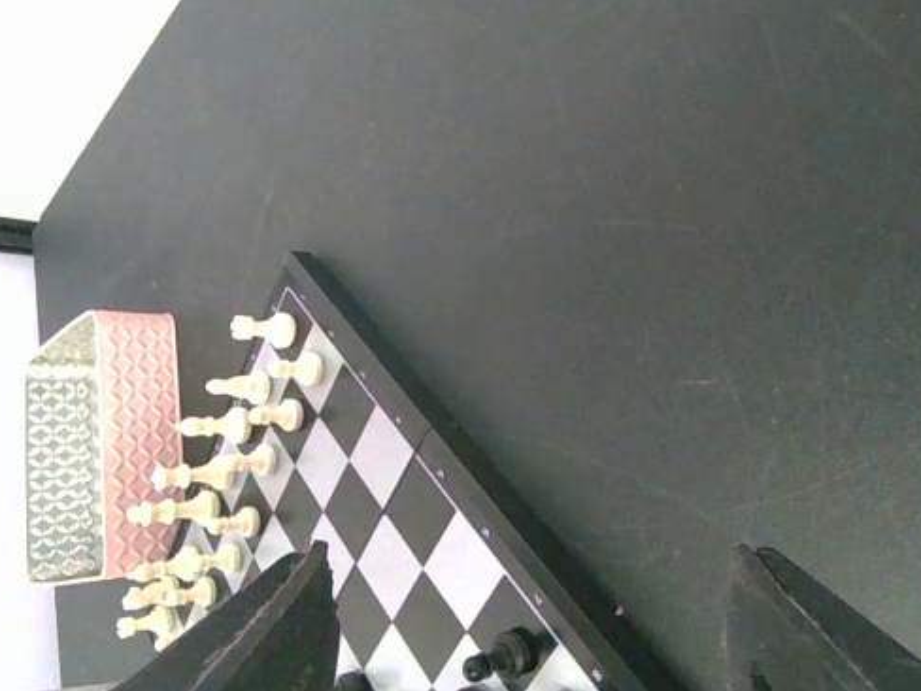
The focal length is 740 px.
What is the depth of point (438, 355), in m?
0.318
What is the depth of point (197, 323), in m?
0.482
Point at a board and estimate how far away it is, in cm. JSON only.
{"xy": [442, 561], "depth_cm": 28.7}
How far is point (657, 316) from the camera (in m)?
0.246
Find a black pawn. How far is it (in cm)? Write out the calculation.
Position in the image: (508, 659)
Opposite edges: (466, 677), (535, 642)
Size in the image = √((535 − 466)² + (677 − 642)²) = 77 px
Actual size ≈ 2.7 cm
Depth = focal length × actual size / size in the image = 740 × 2.7 / 77 = 25.9 cm
